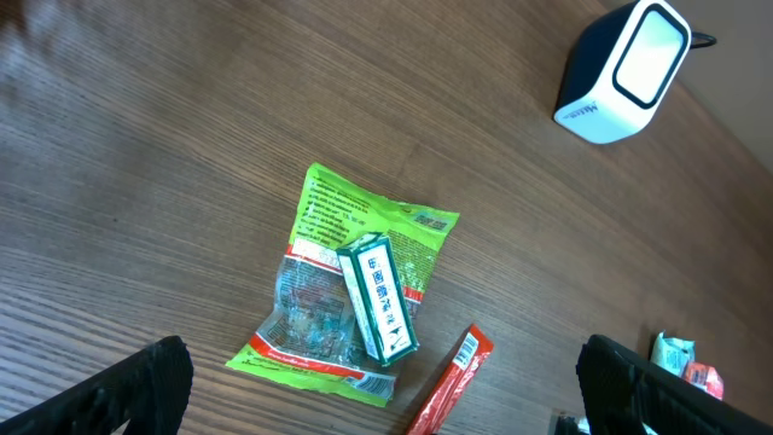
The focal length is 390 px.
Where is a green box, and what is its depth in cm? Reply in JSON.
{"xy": [366, 259], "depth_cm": 28.4}
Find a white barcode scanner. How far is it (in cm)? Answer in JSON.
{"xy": [632, 47], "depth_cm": 37.2}
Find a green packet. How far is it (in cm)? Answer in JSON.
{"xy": [304, 351], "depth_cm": 28.2}
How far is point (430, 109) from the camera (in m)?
0.365
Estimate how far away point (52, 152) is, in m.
0.246
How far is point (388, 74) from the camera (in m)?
0.347
